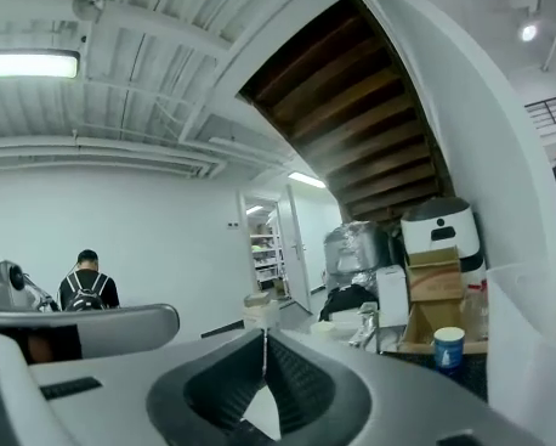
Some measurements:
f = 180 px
Q: Out of the surface at (359, 278) and the surface at (397, 221), which is closer in?
A: The surface at (359, 278).
Q: If you measured straight from the surface at (200, 269) to the surface at (359, 278) with a ruler, what would you get?
A: 1.86 m.
Q: Find the depth of the surface at (285, 325).
A: 2.18 m.
Q: Estimate the camera's range to the surface at (296, 311).
A: 2.70 m.
Q: What distance separates the surface at (186, 237) from the camera?
A: 2.17 m.
Q: Roughly how far is the surface at (285, 325) from the surface at (186, 237) in the actual scene?
A: 1.73 m.
Q: how far is it the surface at (397, 221) to the surface at (296, 311)
A: 1.97 m.
Q: How far does the surface at (200, 269) lie from the point of view of this shot?
A: 2.19 m.
